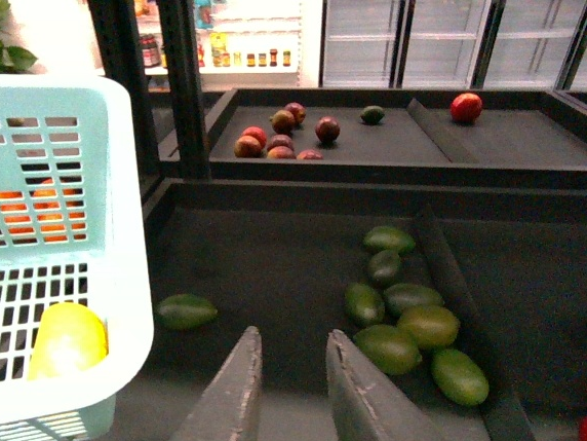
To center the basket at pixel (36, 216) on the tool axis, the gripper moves 0.231 m to the left and 0.103 m down.
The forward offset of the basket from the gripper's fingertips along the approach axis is 0.291 m.
